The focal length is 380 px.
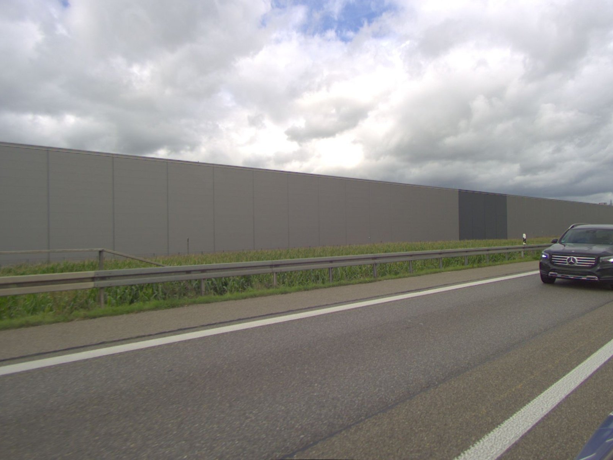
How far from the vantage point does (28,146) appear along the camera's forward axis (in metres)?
47.8

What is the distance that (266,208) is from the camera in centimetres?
6824

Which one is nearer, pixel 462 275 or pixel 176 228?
pixel 462 275

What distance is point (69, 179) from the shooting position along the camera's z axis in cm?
5042

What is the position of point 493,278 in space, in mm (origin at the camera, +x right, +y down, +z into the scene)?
(5551, 1386, 11143)

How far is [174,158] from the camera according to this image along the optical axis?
5846 centimetres

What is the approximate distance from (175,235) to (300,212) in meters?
23.9

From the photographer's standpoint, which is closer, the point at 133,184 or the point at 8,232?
the point at 8,232

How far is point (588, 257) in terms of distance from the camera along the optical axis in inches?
370

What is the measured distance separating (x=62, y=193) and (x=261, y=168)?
30274 millimetres

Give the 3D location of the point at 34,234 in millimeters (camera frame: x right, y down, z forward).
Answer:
(-33814, 505, 48205)

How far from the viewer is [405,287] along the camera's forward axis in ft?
31.1

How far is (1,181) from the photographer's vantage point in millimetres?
46322

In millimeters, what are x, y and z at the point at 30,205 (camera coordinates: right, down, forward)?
(-34122, -2926, 48026)

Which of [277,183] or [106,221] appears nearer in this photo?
[106,221]

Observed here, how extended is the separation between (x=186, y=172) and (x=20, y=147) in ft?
67.2

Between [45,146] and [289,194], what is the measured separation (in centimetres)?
3741

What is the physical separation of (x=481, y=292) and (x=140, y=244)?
179 ft

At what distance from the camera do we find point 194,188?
60.4 metres

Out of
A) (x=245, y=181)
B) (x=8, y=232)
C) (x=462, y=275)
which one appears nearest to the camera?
(x=462, y=275)

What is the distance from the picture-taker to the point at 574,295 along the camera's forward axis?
27.2 ft

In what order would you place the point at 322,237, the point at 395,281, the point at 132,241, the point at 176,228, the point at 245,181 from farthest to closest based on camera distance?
the point at 322,237, the point at 245,181, the point at 176,228, the point at 132,241, the point at 395,281

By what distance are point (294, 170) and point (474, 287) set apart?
6398cm
